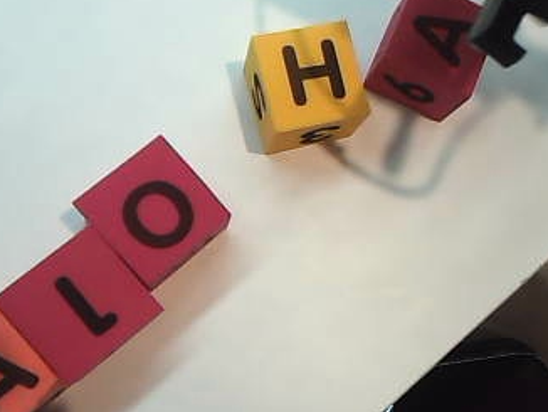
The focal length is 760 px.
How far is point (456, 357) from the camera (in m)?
1.186
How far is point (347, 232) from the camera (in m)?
0.424
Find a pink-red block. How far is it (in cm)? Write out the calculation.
Location: (426, 68)
Edges: (386, 29), (479, 72)
Apparent size = √((479 - 386)² + (72 - 29)²) = 102 px
True size ≈ 5.3 cm
Depth = focal length · true size / apparent size = 760 · 5.3 / 102 = 39.5 cm
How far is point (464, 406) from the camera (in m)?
1.148
